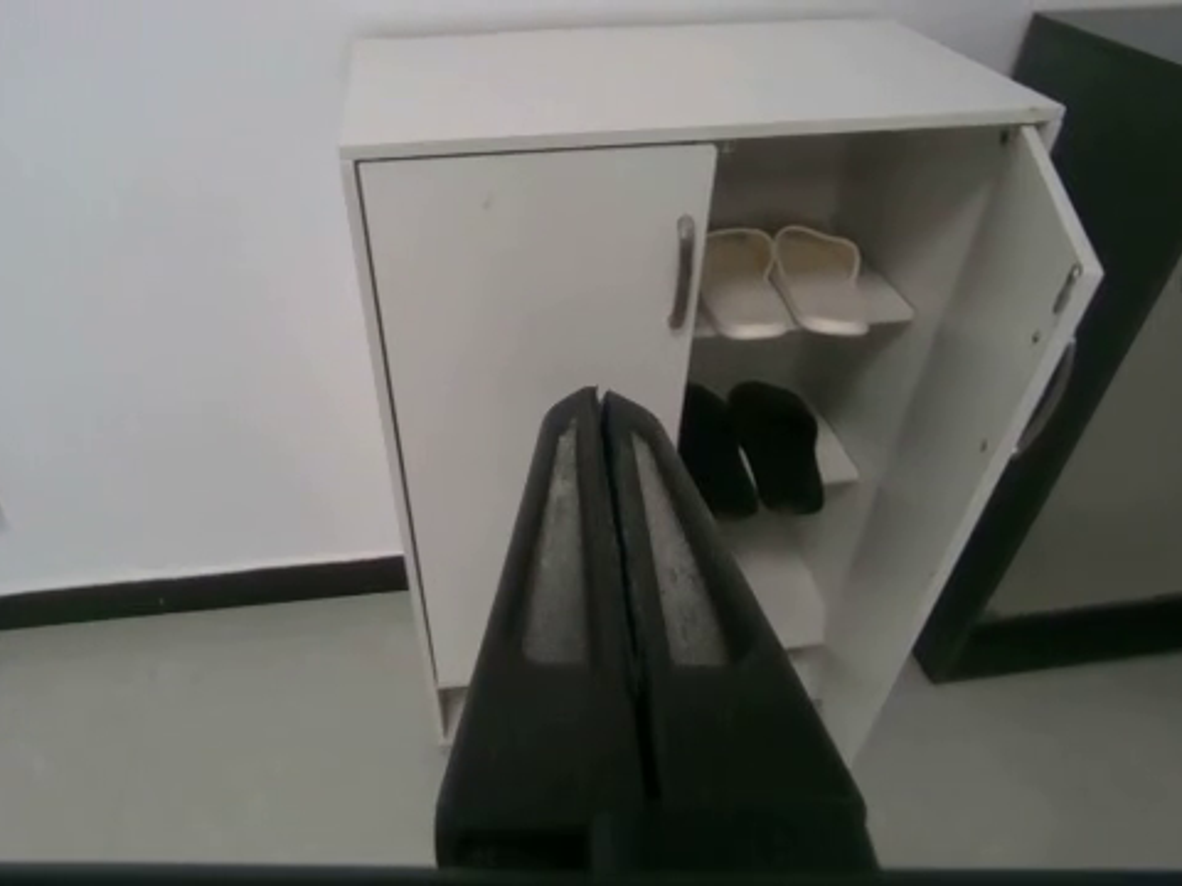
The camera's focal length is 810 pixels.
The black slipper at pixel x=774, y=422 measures 0.092m across.
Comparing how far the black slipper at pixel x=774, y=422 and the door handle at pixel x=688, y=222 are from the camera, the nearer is the door handle.
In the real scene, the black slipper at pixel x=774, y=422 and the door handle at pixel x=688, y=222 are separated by 0.459m, point to point.
